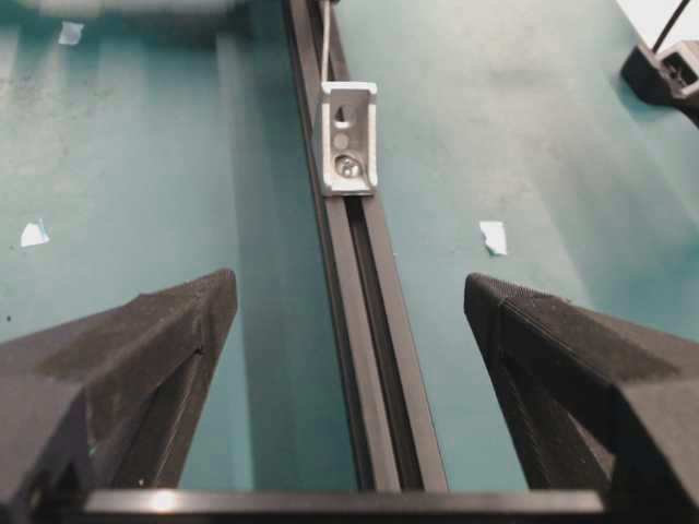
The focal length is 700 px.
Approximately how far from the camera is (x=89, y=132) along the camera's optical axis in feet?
0.945

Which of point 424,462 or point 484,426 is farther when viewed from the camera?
point 484,426

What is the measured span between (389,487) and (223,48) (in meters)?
0.238

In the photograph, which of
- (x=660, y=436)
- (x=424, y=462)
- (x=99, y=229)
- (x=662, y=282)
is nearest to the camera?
(x=660, y=436)

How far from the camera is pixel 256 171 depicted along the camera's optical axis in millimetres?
289

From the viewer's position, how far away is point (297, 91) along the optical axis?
0.943ft

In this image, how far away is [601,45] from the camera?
39.8cm

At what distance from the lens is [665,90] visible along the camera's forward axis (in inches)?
14.22

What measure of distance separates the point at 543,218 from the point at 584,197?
0.093 ft

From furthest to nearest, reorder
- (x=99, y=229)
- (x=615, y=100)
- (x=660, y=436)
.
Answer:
(x=615, y=100) → (x=99, y=229) → (x=660, y=436)

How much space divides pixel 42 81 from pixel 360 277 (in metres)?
0.180

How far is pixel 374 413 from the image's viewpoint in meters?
0.188

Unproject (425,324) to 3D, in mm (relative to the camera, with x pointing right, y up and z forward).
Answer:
(32, -25, 255)

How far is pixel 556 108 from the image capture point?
35.2 cm

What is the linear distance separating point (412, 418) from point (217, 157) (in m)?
0.151

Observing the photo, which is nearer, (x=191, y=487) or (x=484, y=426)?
(x=191, y=487)

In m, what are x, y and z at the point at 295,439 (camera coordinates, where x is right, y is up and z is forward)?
(-0.014, -0.057, 0.218)

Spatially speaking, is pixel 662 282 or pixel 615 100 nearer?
pixel 662 282

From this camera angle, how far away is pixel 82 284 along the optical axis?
0.242 m

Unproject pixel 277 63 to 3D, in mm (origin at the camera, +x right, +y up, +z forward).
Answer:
(-30, 94, 337)

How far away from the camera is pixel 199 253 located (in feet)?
0.846

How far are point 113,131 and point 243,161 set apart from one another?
0.056 metres

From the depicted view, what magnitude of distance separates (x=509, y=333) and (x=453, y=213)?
0.544 ft
